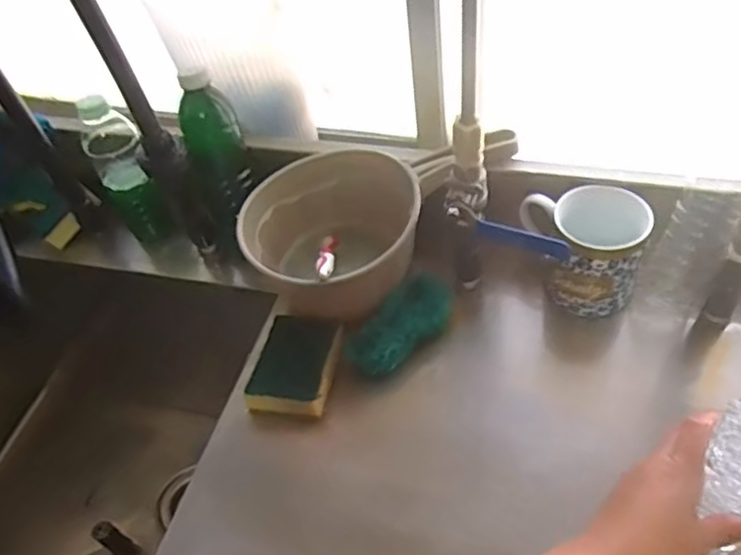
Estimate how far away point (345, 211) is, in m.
0.59
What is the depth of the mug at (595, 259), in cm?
62.9
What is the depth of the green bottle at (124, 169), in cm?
70.6
